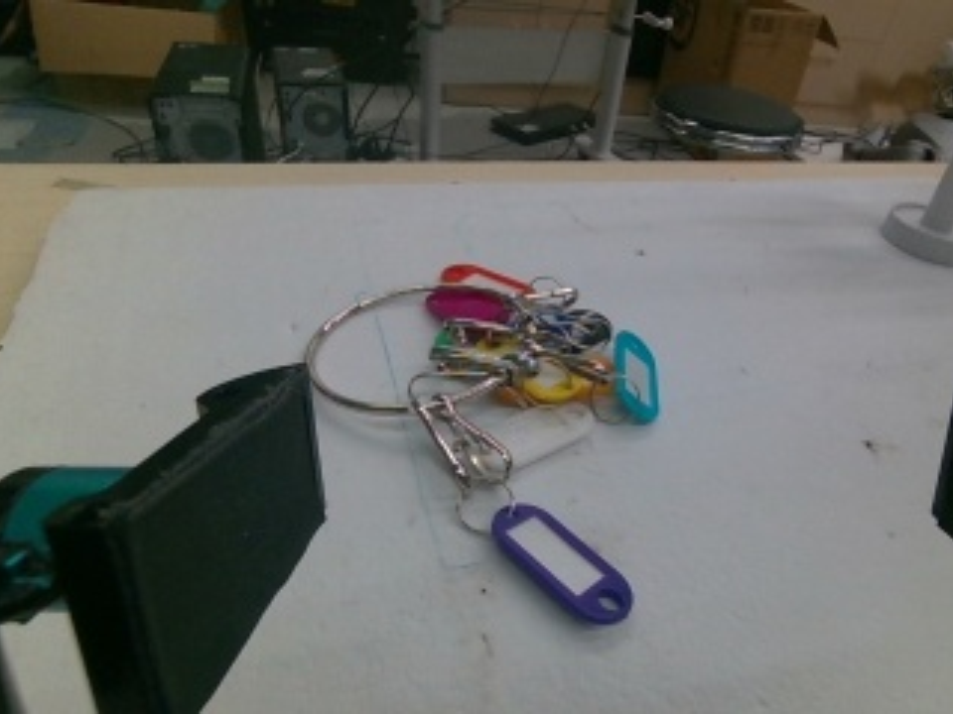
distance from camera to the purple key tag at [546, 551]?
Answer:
Approximately 7.5 inches
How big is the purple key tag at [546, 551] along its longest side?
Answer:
Approximately 1.9 inches
